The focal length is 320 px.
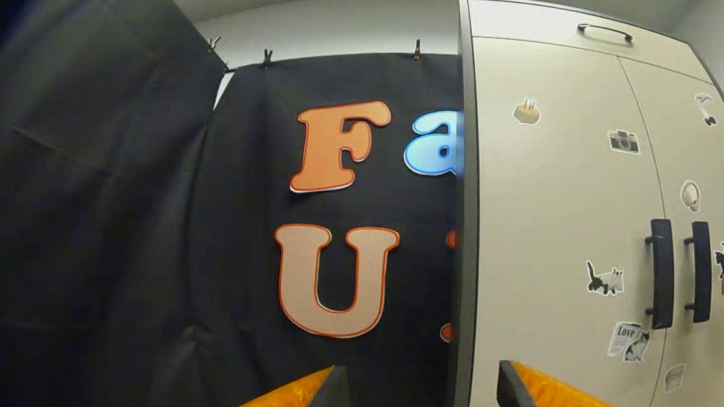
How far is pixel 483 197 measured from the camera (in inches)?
13.17

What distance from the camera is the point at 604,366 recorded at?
0.777 feet

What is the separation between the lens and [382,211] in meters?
0.77

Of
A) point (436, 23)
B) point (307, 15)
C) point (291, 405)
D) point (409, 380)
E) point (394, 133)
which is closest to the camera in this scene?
point (291, 405)

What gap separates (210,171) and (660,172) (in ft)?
3.15

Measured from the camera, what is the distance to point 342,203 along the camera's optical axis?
0.80m

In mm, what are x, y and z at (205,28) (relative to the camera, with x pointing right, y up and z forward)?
(-1419, 1686, 2079)

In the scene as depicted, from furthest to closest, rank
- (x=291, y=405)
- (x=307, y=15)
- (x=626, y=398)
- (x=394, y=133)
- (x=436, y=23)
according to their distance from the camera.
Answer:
(x=307, y=15) → (x=436, y=23) → (x=394, y=133) → (x=626, y=398) → (x=291, y=405)

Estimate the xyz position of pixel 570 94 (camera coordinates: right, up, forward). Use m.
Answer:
(0.280, 0.182, 0.350)

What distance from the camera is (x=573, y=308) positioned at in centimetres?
27.1

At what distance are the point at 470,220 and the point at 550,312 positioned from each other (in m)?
0.15

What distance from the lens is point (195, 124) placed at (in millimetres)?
791

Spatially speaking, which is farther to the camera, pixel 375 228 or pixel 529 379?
pixel 375 228

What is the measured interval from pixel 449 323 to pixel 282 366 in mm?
477

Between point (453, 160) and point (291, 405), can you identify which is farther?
point (453, 160)

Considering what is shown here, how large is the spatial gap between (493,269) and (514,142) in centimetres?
17.7

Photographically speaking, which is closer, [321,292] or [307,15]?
[321,292]

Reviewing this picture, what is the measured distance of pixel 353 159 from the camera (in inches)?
32.74

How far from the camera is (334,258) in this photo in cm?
76.6

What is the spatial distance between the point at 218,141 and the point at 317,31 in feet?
4.77

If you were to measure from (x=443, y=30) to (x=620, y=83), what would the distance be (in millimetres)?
1634

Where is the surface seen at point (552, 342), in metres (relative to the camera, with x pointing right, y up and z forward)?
(0.201, -0.172, 0.266)

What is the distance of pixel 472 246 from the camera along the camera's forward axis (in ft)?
1.05
